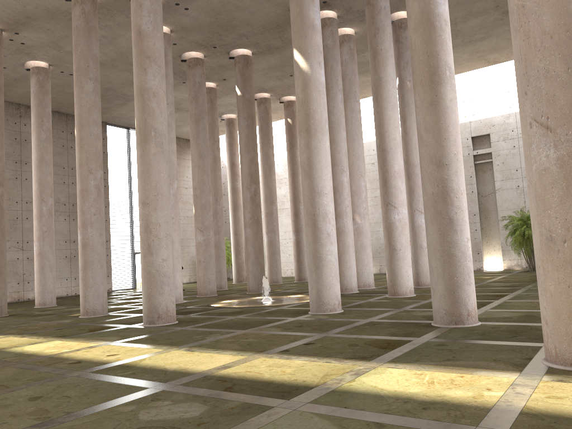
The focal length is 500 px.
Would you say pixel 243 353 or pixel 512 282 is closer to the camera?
pixel 243 353

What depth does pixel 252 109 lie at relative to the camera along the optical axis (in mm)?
21443

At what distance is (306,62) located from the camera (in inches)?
499

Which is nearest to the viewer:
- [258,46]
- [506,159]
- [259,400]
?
[259,400]

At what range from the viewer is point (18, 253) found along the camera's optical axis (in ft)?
84.4

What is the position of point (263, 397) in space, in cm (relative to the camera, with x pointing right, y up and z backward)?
(-23, -193, -524)

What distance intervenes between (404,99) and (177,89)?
12524 mm

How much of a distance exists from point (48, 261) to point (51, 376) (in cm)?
1535

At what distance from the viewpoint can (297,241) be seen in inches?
1087

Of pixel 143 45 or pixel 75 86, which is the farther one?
pixel 75 86

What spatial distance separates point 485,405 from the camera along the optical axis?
4.51 metres

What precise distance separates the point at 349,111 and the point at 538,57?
46.7ft

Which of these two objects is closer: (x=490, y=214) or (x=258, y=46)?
(x=258, y=46)

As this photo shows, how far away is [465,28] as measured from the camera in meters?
20.8

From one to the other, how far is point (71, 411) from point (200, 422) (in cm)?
158

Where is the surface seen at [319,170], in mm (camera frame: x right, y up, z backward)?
(835, 1116, -12445)

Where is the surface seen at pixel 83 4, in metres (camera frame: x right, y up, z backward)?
(-6.50, 6.76, -15.91)

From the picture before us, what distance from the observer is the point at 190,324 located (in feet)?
38.4

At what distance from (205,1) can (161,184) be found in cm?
839

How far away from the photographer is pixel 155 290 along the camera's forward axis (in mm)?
11978

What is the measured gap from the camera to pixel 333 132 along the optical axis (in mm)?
18246

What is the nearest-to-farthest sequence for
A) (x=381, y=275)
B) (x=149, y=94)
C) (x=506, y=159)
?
1. (x=149, y=94)
2. (x=506, y=159)
3. (x=381, y=275)

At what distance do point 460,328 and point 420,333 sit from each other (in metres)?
0.81
